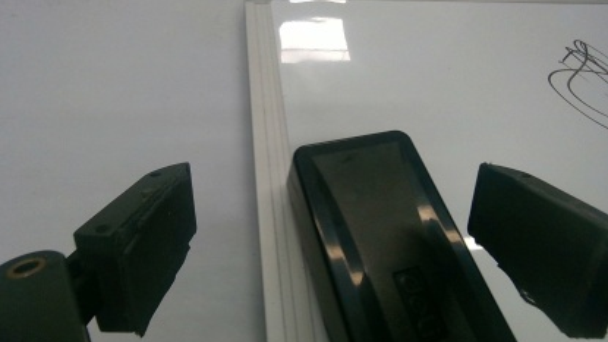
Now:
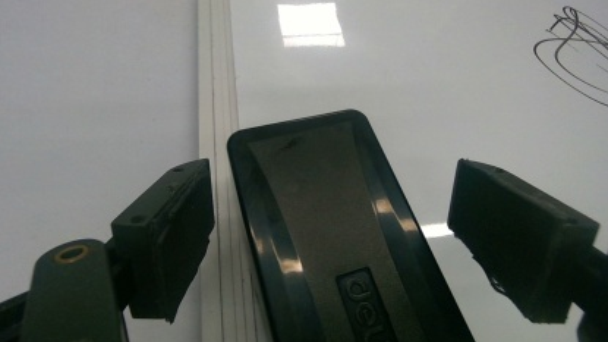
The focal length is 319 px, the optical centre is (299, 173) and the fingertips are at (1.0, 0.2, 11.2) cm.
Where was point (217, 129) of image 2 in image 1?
[269, 142]
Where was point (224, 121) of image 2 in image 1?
[275, 134]
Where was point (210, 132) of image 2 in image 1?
[263, 144]
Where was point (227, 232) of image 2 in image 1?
[284, 234]
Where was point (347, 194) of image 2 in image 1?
[398, 204]
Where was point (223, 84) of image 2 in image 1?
[272, 102]
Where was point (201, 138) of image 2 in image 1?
[256, 150]
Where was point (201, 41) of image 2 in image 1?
[251, 62]
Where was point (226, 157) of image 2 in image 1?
[281, 167]
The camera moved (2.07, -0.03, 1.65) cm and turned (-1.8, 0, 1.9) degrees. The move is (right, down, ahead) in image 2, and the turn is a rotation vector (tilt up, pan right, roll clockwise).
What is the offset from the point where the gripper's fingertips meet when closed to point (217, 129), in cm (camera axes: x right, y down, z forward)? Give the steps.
In image 1: (269, 142)
Lens distortion: small
Without the rotation = (269, 142) rotated by (1.8, 0, -1.9) degrees = (268, 133)
Disparity in x = 268 - 217 = 51 px
Pixels from centre = 268 - 299 = -31 px
Depth = (focal length × move right - pixels from centre × move ahead) / disparity = (319 × 2.07 - (-31) × 1.65) / 51 = (660.33 - (-51.15)) / 51 = 711.48 / 51 = 14.0 cm
Right of the camera = (x - centre x) × depth / focal length = (217 - 299) × 14.0 / 319 = -3.6 cm
Down from the camera = (y - centre y) × depth / focal length = (129 - 173) × 14.0 / 319 = -1.9 cm
Offset = (right, down, depth) - fingertips = (-3.6, -1.9, 14.0) - (1.0, 0.2, 11.2) = (-4.6, -2.1, 2.8) cm
Between the fingers? no
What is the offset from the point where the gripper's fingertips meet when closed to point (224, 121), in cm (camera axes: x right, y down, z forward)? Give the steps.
In image 1: (275, 134)
Lens distortion: small
Without the rotation = (275, 134) rotated by (1.8, 0, -1.9) degrees = (273, 125)
Disparity in x = 273 - 224 = 49 px
Pixels from centre = 273 - 299 = -26 px
Depth = (focal length × move right - pixels from centre × move ahead) / disparity = (319 × 2.07 - (-26) × 1.65) / 49 = (660.33 - (-42.9)) / 49 = 703.23 / 49 = 14.4 cm
Right of the camera = (x - centre x) × depth / focal length = (224 - 299) × 14.4 / 319 = -3.4 cm
Down from the camera = (y - centre y) × depth / focal length = (121 - 173) × 14.4 / 319 = -2.3 cm
Offset = (right, down, depth) - fingertips = (-3.4, -2.3, 14.4) - (1.0, 0.2, 11.2) = (-4.4, -2.5, 3.2) cm
Between the fingers? no
